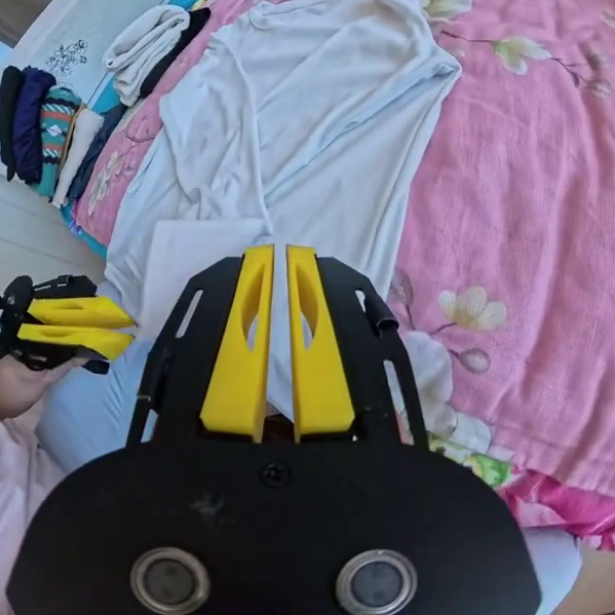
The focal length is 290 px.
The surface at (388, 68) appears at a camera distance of 20.7 cm.
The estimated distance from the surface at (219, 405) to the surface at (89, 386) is 44.3 cm.
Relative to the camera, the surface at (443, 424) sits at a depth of 18.5 cm.
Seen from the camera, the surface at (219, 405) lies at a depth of 6.6 cm.
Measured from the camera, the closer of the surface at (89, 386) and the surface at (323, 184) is the surface at (323, 184).
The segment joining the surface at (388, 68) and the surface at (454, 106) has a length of 8.4 cm.
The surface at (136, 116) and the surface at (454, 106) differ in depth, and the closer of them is the surface at (454, 106).
